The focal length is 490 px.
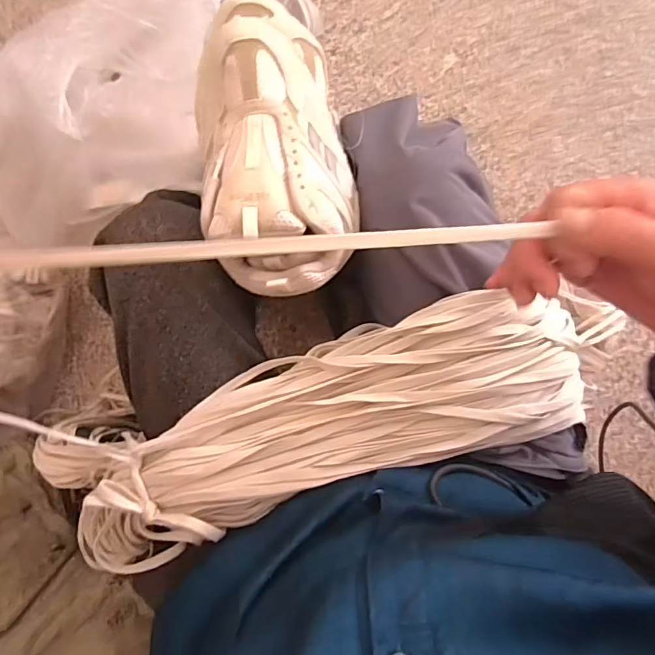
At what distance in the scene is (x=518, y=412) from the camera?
36.6 cm

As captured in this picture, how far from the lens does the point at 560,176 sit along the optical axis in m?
0.861

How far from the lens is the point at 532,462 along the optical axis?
38.4 cm

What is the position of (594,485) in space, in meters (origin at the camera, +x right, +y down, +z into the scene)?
(0.203, 0.119, 0.369)

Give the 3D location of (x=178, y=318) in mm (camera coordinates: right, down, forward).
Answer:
(-121, -7, 394)

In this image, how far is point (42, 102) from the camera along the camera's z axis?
0.487m

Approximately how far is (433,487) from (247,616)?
0.486ft

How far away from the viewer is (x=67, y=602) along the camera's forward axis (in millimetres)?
613

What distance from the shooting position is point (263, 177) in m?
0.364

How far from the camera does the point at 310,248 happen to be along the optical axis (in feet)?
1.087

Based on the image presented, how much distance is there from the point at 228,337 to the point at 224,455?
10.0 cm

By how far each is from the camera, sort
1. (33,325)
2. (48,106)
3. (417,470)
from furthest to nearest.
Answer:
(33,325) > (48,106) > (417,470)

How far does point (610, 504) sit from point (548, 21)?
0.876m

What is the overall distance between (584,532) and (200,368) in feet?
1.003

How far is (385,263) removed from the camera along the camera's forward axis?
0.405 m

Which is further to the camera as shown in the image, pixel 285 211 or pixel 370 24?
pixel 370 24

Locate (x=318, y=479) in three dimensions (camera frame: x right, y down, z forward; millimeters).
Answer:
(-7, 115, 369)

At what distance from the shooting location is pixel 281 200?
36.3cm

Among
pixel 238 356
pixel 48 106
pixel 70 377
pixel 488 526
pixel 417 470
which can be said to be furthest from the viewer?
pixel 70 377

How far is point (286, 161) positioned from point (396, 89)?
59.7 cm

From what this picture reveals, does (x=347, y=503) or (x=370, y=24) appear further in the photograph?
(x=370, y=24)

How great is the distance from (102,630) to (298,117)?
0.626 metres

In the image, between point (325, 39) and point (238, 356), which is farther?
point (325, 39)
